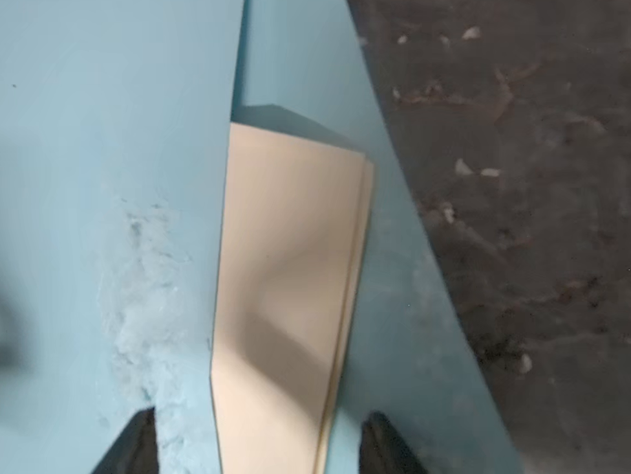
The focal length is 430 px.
Q: When passing the tan folded paper letter over to the long light blue paper envelope, does the object travel rightward in the photo?
A: no
Q: If this photo were flipped upside down, would the tan folded paper letter appear above the long light blue paper envelope?
A: yes
Q: If the items were listed from top to bottom as they appear in the image, would the tan folded paper letter come before the long light blue paper envelope?
A: no
Q: One statement says the long light blue paper envelope is right of the image centre; another says it is left. Which should be accepted, the first or the second?
A: the second
